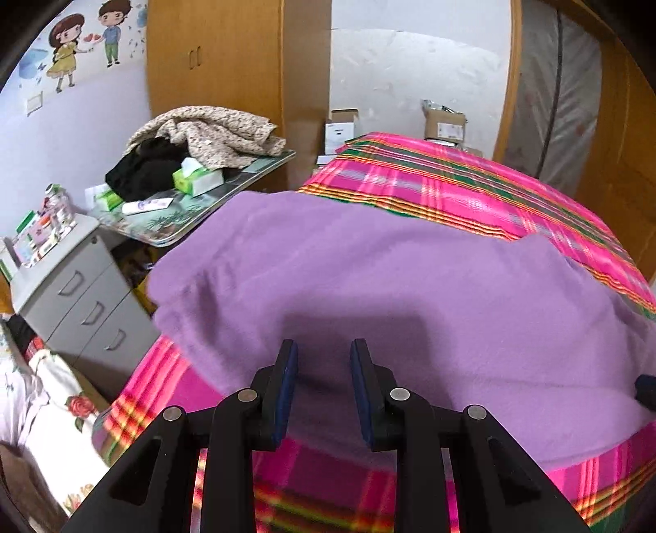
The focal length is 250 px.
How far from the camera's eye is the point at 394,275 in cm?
15.9

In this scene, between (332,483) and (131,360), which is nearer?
(332,483)

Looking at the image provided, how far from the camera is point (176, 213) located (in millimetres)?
503

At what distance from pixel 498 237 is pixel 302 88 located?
1.042m

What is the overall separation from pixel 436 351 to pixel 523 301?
0.090 m

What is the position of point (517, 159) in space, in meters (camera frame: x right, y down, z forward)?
(1.244, -0.801, 1.153)

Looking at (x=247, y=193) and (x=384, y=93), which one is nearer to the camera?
(x=247, y=193)

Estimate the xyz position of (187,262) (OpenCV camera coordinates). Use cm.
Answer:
(-8.7, -1.2, 14.1)

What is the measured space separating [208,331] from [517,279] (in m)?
0.218

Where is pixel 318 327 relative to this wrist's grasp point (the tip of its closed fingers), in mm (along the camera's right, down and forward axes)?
(-4, -10, 6)

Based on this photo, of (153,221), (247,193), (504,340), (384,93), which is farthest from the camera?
(384,93)

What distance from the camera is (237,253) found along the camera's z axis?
160mm

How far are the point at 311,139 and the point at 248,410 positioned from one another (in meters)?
1.278

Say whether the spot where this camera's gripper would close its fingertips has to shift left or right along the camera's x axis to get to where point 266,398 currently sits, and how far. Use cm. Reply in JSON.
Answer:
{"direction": "left", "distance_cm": 2.0}

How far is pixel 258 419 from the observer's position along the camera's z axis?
70mm

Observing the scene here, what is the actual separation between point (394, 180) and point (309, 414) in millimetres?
306

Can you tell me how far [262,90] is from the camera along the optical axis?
0.725m

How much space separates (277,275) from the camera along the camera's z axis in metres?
0.151

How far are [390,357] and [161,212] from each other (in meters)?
0.624

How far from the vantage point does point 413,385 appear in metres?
0.118

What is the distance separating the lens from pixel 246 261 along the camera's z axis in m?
0.157

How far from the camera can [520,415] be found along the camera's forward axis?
9.6 cm

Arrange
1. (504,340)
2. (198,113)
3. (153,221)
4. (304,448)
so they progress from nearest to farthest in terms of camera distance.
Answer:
1. (304,448)
2. (504,340)
3. (153,221)
4. (198,113)

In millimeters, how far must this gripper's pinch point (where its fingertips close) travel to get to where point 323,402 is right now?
29

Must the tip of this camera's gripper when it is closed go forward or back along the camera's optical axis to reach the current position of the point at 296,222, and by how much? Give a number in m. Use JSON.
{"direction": "forward", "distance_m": 0.049}

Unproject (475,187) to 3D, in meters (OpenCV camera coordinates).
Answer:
(0.236, -0.150, 0.330)

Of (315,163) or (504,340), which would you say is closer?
(504,340)
